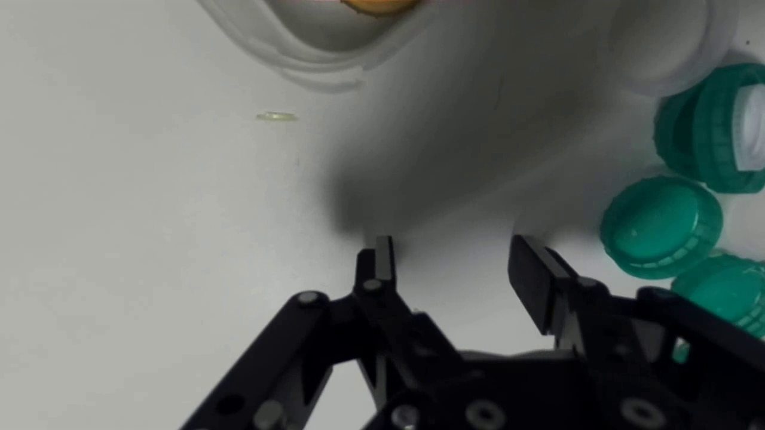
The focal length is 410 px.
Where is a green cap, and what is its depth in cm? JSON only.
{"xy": [661, 227], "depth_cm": 15.4}
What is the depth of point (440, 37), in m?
0.140
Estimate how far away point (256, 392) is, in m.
0.083
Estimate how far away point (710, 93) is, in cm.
12.9
